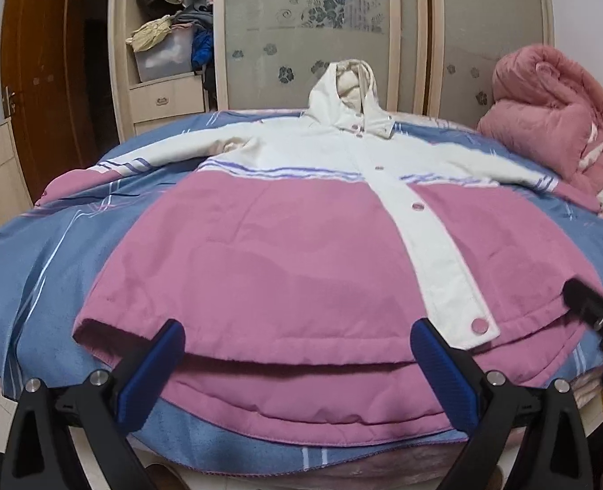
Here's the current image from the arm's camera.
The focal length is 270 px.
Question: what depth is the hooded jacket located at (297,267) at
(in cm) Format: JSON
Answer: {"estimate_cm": 20.0}

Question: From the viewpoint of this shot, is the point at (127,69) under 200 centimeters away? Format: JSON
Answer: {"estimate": true}

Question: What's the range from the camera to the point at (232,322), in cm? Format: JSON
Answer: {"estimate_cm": 16.0}

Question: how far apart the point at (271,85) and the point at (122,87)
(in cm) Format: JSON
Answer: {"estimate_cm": 79.4}

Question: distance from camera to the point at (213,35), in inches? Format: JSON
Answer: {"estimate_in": 35.5}

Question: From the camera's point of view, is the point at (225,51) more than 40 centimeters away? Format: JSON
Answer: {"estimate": true}

